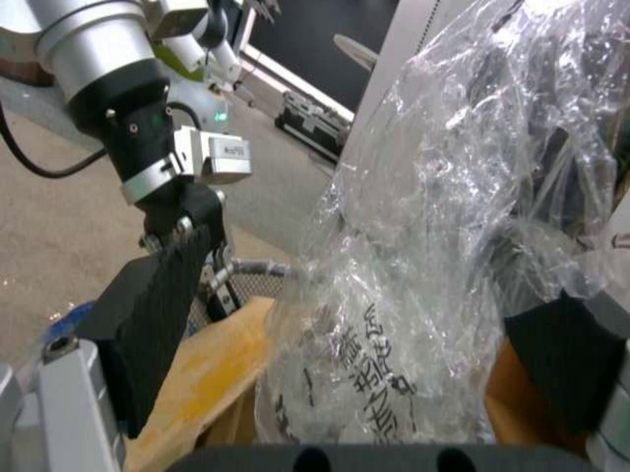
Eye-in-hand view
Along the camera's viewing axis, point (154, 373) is 86mm out.
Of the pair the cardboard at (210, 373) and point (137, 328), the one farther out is the cardboard at (210, 373).
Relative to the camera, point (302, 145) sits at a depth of 2824mm.
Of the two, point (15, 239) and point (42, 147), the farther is point (42, 147).
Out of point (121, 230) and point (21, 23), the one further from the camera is point (121, 230).
